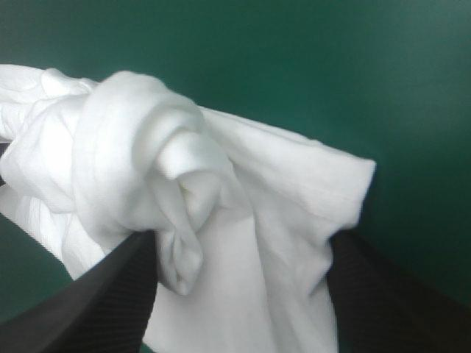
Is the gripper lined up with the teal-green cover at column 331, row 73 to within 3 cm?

no

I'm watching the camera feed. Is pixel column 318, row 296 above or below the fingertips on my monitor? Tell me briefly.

In the picture, pixel column 318, row 296 is below the fingertips.

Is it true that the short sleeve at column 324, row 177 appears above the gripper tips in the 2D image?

Yes.

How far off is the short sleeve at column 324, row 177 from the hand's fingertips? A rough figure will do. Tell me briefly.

I'd put it at 4 cm.

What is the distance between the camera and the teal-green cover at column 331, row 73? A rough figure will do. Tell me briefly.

The depth is 11 cm.

